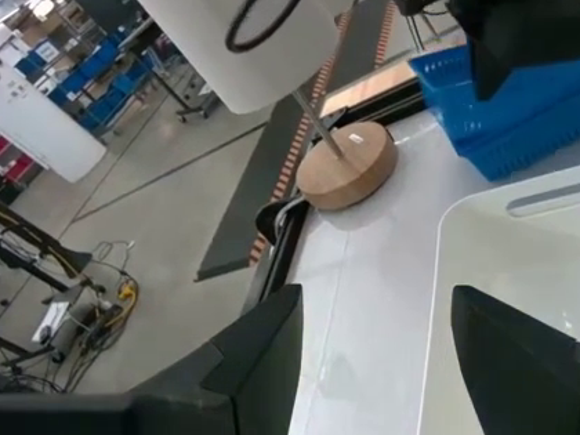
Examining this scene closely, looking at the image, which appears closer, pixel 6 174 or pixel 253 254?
pixel 253 254

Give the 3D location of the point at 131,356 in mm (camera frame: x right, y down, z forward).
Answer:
(-817, 729, 2413)

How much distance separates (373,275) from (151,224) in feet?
10.543

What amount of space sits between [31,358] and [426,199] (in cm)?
328.1

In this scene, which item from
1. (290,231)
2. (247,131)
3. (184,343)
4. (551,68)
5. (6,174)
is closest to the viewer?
(551,68)

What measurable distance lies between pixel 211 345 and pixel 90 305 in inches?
124.47

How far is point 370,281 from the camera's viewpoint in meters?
0.462

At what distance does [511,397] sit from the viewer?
2.88 inches

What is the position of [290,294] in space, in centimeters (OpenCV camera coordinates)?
(0.0, 1.7, 9.8)

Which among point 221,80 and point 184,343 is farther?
point 184,343

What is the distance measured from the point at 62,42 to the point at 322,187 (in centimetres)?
521.8

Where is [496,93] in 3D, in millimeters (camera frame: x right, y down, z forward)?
(168, -101, 349)

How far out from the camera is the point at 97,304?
292.6 centimetres

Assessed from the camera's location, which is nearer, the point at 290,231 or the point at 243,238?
the point at 290,231

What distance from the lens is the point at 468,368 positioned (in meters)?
0.091

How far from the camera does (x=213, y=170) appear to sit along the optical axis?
11.190 feet

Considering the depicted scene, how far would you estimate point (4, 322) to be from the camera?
369.0cm

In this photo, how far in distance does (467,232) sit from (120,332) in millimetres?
2664

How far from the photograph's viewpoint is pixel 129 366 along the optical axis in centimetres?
237.1

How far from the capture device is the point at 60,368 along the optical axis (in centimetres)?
282.2

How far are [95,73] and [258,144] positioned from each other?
2.522 metres

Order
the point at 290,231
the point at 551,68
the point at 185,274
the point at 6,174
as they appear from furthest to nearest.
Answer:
the point at 6,174 > the point at 185,274 > the point at 290,231 > the point at 551,68

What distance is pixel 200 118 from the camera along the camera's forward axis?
4512 mm
